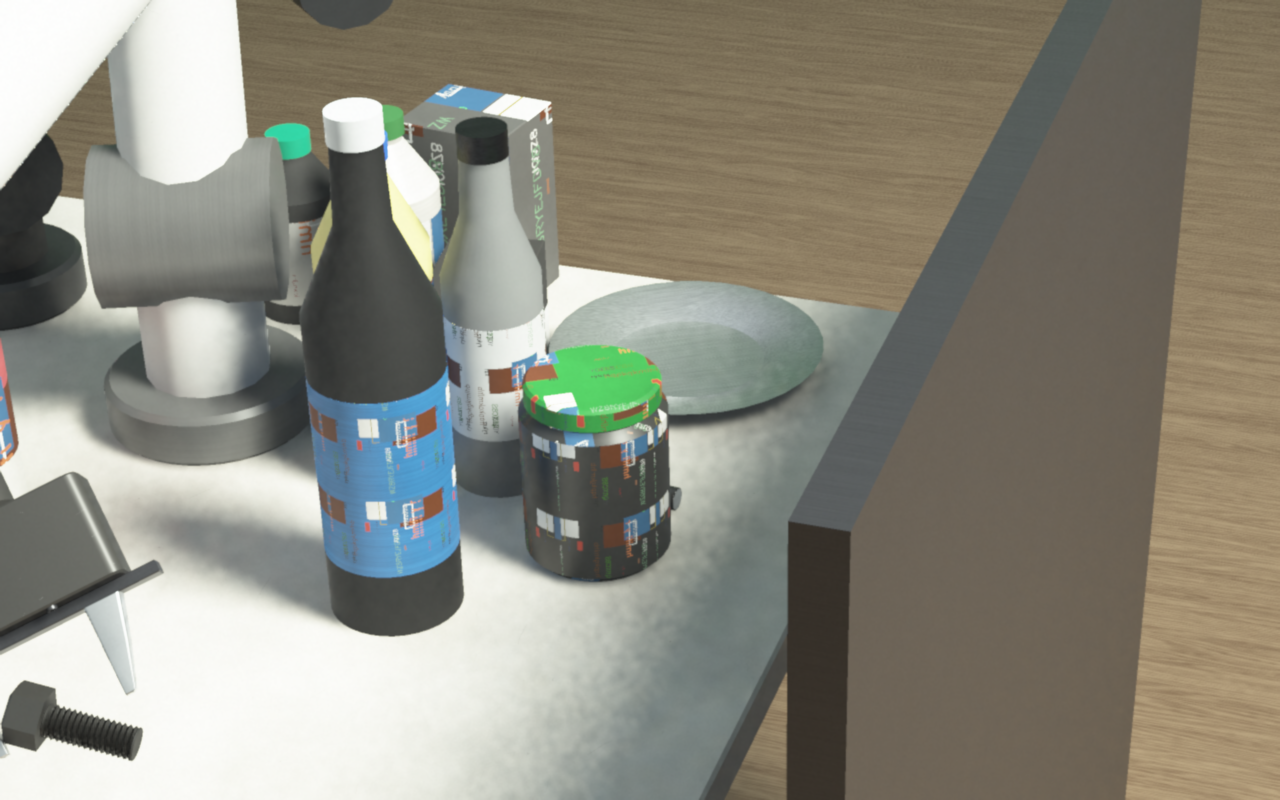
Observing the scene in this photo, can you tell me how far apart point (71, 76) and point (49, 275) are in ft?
1.484

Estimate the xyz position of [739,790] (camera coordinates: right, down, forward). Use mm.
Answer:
(90, 352, 2182)

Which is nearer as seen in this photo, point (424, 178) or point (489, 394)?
point (489, 394)

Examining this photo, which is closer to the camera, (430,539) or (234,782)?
(234,782)

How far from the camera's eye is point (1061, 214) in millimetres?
1061

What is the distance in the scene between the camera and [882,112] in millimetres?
3481

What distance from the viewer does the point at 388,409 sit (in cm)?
127.4

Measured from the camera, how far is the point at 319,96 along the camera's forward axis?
3586 mm

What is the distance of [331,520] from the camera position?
132.3cm

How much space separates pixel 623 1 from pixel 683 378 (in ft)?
7.856

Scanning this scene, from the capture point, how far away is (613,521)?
1.361 meters

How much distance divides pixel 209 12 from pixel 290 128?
20.9 cm

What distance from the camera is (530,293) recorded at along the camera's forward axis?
4.629ft

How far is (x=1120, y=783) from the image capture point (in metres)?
1.753

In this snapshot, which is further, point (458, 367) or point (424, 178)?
point (424, 178)

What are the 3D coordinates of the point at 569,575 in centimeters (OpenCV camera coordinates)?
(-4.0, 10.0, 138.2)

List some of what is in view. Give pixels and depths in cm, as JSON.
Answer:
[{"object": "bottle", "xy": [379, 401], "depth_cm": 127.0}, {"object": "jar", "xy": [595, 462], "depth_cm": 134.0}]

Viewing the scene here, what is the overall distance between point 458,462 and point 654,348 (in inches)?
7.90
